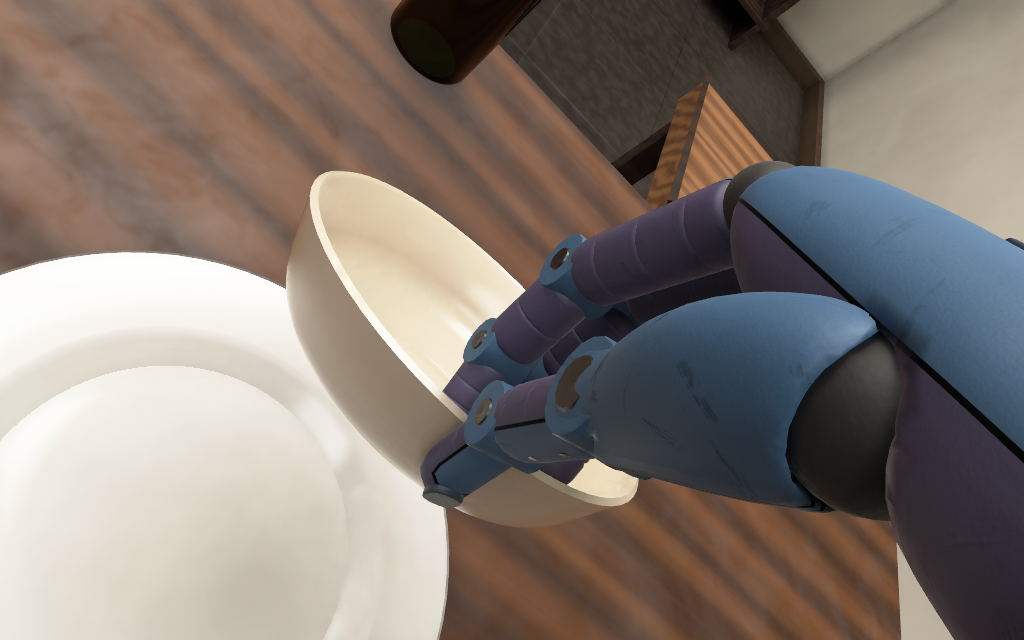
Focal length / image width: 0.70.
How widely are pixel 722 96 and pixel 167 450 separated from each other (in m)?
1.107

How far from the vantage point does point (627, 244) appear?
15.5 cm

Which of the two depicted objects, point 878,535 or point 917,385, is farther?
point 878,535

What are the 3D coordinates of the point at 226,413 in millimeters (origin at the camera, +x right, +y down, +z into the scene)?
(-134, 44, 340)

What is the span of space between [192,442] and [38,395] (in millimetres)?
63

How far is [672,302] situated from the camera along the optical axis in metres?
0.173

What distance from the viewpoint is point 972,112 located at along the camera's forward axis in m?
2.611

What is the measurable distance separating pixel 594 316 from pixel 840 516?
0.622 metres

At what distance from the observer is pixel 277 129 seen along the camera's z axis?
0.428 m

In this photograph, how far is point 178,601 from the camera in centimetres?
29.8

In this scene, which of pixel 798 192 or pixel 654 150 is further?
pixel 654 150

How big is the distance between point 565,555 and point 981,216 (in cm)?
232.6

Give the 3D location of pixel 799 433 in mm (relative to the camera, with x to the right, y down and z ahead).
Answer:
(34, 13, 85)

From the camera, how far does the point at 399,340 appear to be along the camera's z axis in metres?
0.284

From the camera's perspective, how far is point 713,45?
3108mm

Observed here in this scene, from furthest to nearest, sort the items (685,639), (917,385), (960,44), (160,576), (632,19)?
(960,44)
(632,19)
(685,639)
(160,576)
(917,385)

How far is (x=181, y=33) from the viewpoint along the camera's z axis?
409 mm

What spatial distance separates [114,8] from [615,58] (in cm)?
227.6

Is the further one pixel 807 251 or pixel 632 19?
pixel 632 19

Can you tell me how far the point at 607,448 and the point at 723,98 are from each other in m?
1.200

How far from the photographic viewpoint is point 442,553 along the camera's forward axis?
373 mm

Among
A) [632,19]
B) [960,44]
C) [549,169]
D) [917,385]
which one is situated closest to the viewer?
[917,385]

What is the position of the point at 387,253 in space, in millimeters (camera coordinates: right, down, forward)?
(-51, -27, 293)
